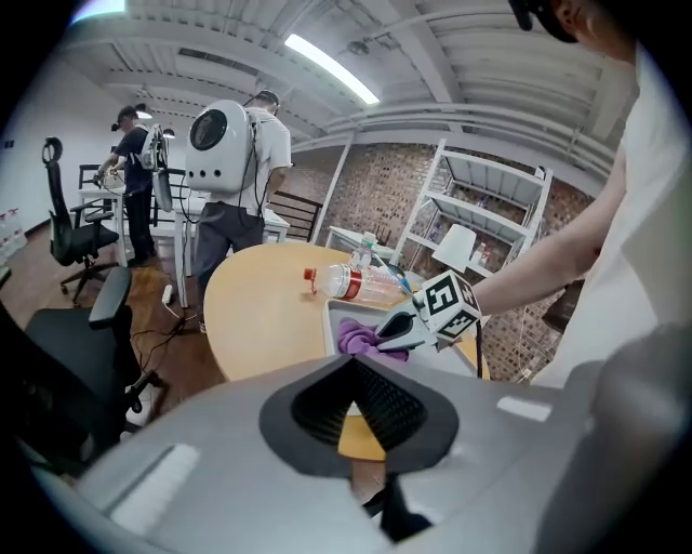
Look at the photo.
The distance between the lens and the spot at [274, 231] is 1.13 m.
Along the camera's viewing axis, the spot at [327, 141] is 3.04 m out.
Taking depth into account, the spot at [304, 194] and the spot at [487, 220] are 3.61 m apart.
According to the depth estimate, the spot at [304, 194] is 3.55 m from the camera.
